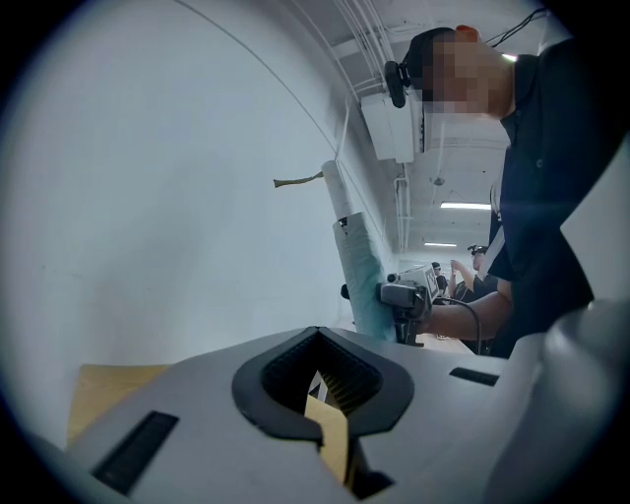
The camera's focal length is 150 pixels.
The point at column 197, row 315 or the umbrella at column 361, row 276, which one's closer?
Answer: The umbrella at column 361, row 276, I think.
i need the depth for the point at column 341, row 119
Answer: Depth: 1204 mm.
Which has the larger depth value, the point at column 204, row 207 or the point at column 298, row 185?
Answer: The point at column 298, row 185 sits farther back.
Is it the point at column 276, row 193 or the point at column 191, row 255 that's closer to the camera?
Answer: The nearer one is the point at column 191, row 255.
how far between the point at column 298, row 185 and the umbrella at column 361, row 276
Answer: They're about 719 mm apart.
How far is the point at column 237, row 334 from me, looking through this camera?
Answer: About 516 mm from the camera.
